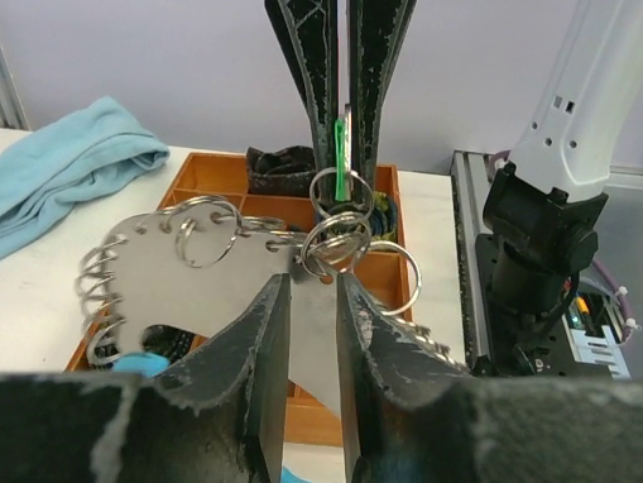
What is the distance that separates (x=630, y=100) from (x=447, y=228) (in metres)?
0.278

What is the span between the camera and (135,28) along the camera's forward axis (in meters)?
0.690

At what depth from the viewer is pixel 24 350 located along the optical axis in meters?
0.433

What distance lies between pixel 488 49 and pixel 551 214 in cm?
35.4

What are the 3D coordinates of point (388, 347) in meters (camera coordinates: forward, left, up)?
(0.091, -0.012, -0.019)

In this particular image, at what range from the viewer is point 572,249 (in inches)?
15.13

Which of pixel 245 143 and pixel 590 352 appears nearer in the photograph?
pixel 590 352

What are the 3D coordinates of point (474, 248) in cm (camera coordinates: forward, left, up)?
(54.8, -16.9, -0.7)

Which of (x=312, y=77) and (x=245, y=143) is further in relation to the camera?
(x=245, y=143)

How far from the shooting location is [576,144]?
35.8 centimetres

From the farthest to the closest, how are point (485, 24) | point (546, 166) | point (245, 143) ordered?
point (245, 143)
point (485, 24)
point (546, 166)

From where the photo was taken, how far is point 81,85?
2.491 ft

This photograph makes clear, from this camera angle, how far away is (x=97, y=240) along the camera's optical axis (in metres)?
0.552

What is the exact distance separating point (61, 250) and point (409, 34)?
1.652 ft

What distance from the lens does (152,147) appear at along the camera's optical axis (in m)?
0.628

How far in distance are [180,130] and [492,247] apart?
1.688ft

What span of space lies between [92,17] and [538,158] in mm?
642

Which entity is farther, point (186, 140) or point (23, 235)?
point (186, 140)

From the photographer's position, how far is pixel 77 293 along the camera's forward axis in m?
0.488

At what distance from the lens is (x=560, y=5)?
0.595 m

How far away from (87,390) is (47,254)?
0.571 m

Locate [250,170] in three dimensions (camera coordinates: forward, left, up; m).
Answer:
(0.551, 0.080, 0.080)

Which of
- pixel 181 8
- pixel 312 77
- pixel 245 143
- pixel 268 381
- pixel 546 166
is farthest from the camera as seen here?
pixel 245 143
